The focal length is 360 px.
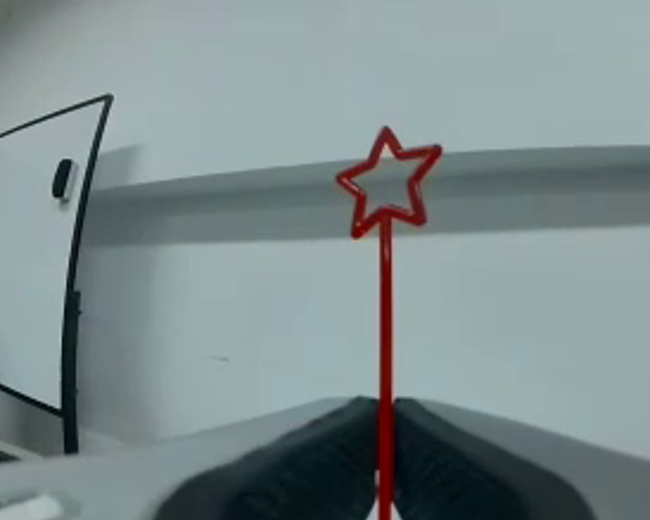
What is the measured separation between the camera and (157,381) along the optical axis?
1.097 m

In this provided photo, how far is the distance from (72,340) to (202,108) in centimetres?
73.1

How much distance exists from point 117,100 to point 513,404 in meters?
1.559

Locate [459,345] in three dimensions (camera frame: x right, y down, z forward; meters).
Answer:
(0.323, 0.216, 0.834)

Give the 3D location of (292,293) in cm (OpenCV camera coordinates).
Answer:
(-8.8, 9.1, 99.1)

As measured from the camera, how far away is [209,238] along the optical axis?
1.103m

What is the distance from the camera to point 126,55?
1.199m

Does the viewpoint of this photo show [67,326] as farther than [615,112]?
Yes

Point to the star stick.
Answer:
(385, 307)

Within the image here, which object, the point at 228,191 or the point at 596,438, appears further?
the point at 228,191

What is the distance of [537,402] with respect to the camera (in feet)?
2.469

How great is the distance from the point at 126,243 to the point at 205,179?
17.94 inches

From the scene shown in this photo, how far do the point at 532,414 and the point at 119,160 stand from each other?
1.394 metres

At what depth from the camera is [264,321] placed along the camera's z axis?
3.304ft

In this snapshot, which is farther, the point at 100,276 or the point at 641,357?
the point at 100,276

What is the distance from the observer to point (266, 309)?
3.311ft

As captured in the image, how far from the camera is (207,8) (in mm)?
1103

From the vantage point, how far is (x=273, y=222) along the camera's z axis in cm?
103.9
